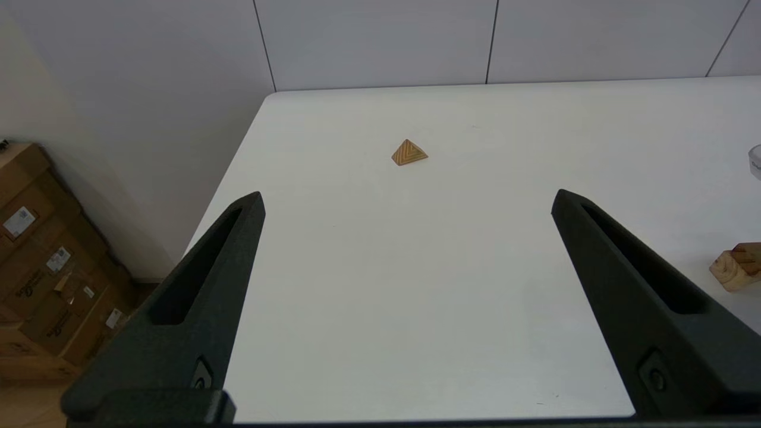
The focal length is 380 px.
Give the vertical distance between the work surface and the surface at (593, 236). 24.8 cm.
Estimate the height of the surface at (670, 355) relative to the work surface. 25.1 cm.
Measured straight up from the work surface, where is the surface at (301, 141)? 0.0 cm.
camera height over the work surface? 32.0 cm.
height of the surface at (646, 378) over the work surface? 24.1 cm.
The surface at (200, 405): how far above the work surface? 26.1 cm.
